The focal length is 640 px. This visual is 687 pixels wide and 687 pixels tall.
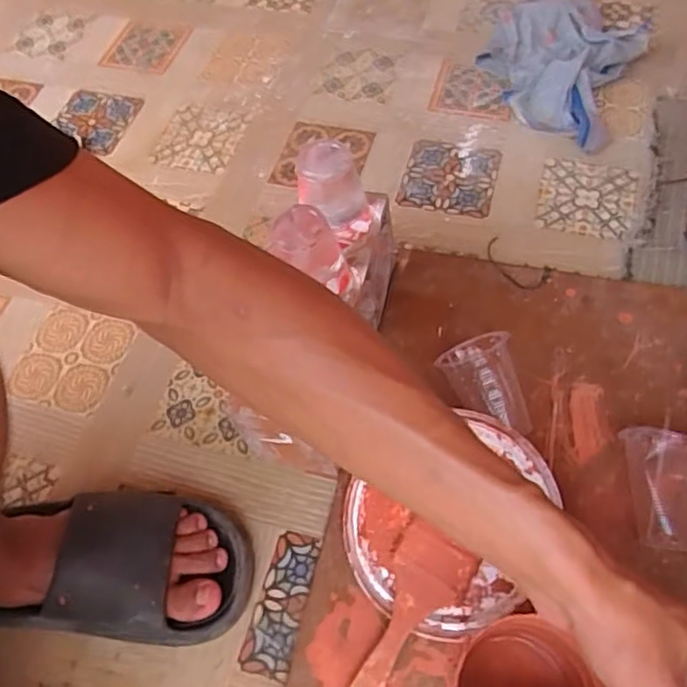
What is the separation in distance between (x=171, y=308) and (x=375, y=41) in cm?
73.8

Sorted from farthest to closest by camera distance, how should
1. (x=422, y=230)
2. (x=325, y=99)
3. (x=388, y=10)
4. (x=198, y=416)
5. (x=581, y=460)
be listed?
(x=388, y=10)
(x=325, y=99)
(x=422, y=230)
(x=198, y=416)
(x=581, y=460)

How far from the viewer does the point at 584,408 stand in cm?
58.9

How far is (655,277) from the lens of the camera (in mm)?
646

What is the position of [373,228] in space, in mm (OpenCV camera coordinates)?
(28, -106, 580)

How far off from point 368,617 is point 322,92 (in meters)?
0.65

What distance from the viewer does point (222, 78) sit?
2.922 feet

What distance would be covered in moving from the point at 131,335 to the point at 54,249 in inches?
18.11

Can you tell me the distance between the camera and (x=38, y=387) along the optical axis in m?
0.69

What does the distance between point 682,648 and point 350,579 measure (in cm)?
28.3

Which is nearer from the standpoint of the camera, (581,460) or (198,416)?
(581,460)

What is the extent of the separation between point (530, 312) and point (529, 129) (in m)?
0.28

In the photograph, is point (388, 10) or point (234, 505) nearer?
point (234, 505)

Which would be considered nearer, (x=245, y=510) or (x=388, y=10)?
(x=245, y=510)

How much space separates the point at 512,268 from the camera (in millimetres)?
673

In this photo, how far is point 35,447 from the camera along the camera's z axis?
0.65 m

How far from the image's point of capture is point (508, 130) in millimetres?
783

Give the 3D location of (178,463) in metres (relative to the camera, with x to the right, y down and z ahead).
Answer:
(-0.156, 0.113, 0.627)

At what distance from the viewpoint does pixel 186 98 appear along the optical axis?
0.88 meters

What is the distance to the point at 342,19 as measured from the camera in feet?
3.05

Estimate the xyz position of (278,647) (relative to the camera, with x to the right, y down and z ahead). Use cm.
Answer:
(-5.2, 24.6, 53.9)

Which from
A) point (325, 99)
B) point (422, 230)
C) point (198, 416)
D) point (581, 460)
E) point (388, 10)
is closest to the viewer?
point (581, 460)

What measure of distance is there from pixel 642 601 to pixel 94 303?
11.53 inches
